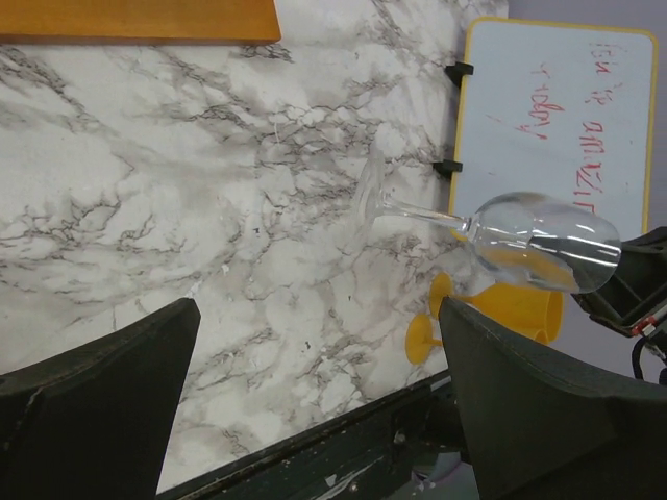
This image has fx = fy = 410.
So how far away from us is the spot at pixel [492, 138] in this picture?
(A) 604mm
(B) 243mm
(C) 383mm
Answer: A
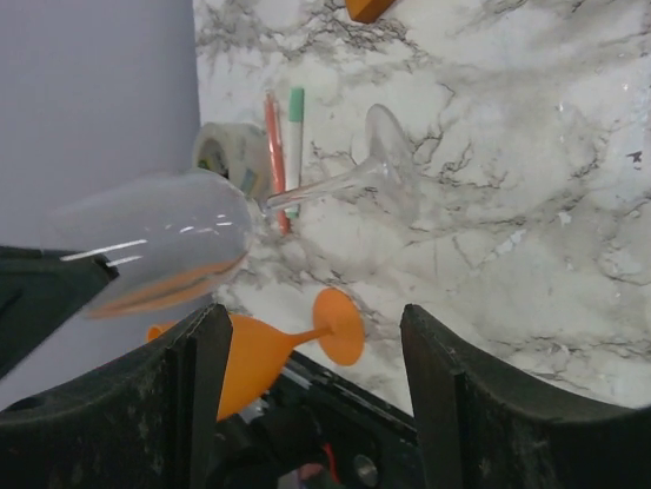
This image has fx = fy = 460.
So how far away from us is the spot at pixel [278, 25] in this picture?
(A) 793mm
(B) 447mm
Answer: B
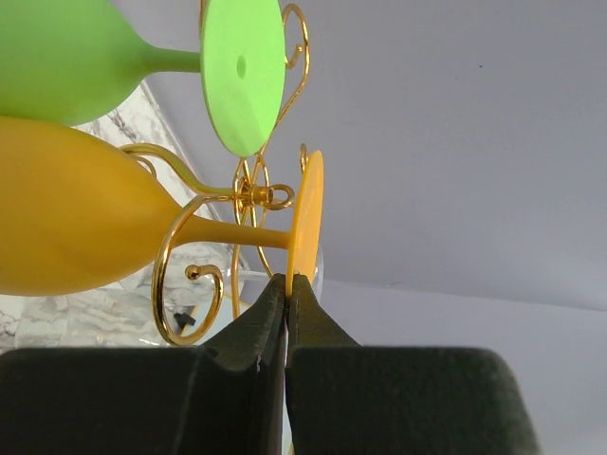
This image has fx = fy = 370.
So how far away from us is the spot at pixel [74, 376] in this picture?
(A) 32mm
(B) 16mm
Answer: A
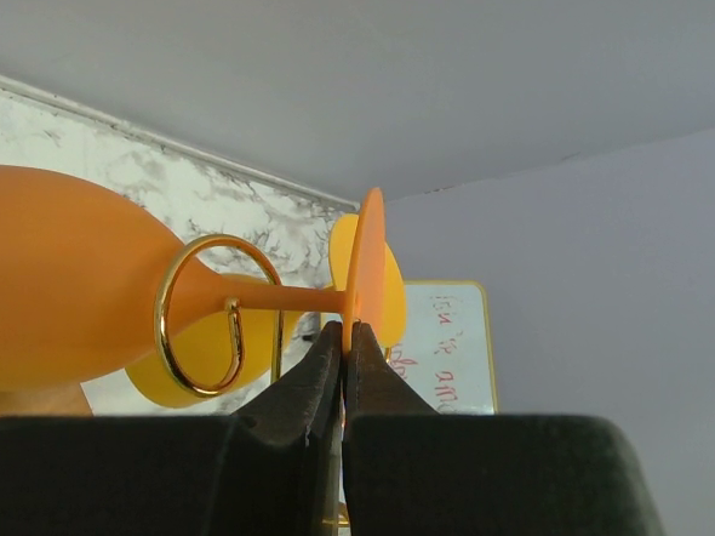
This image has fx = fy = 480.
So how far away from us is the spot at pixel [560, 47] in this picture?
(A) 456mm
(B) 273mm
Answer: A
